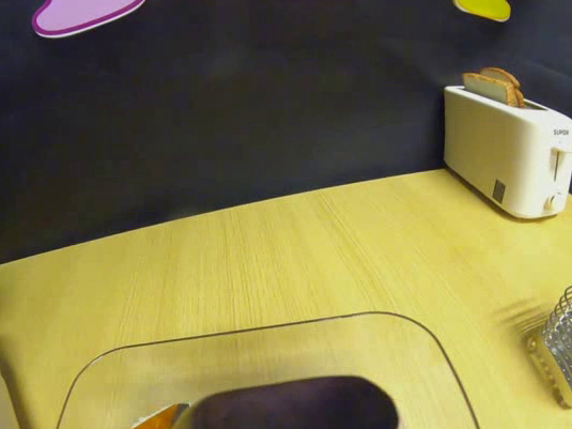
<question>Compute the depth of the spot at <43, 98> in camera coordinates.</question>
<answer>Approx. 28.0 centimeters.</answer>
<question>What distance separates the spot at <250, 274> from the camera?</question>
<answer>Approx. 38.1 centimeters.</answer>
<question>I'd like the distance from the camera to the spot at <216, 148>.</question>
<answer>Approx. 41.3 centimeters.</answer>
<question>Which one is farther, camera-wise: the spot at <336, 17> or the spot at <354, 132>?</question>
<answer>The spot at <354, 132>.</answer>
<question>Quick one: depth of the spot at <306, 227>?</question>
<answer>Approx. 44.9 centimeters.</answer>
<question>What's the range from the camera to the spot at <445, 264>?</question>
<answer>Approx. 35.9 centimeters.</answer>
